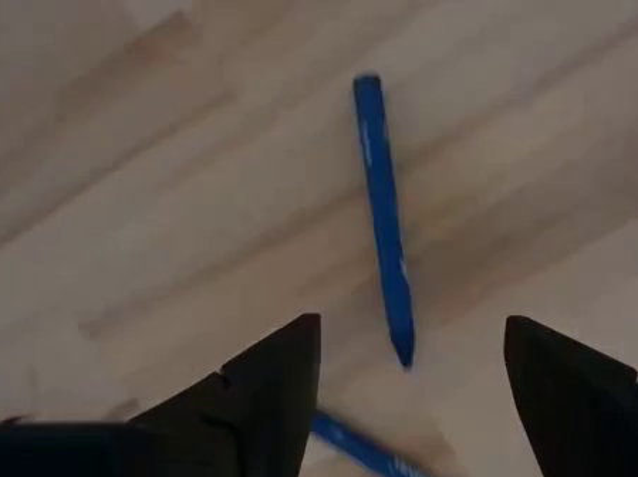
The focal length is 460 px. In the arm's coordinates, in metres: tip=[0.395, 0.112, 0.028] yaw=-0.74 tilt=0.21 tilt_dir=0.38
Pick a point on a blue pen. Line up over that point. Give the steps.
Blue pen: pixel (368, 90)
Going straight down, the gripper lands at: (399, 303)
Gap right in the image ~ -0.010 m
Gap up in the image ~ 0.063 m
Image right, in the arm's axes = (cos(yaw), sin(yaw)) = (cos(-0.74), sin(-0.74)) = (0.738, -0.674)
Image up, in the arm's axes = (-sin(yaw), cos(yaw)) = (0.674, 0.738)
Move = gap right * image right + gap up * image up = -0.010 * (0.738, -0.674) + 0.063 * (0.674, 0.738) = (0.035, 0.053) m
Target = tip + move = (0.395, 0.112) + (0.035, 0.053) = (0.430, 0.165) m
Length of the move = sqrt(0.035**2 + 0.053**2) = 0.064 m
Lined up to begin with (within 0.02 m)? 0.064 >= 0.02, so no
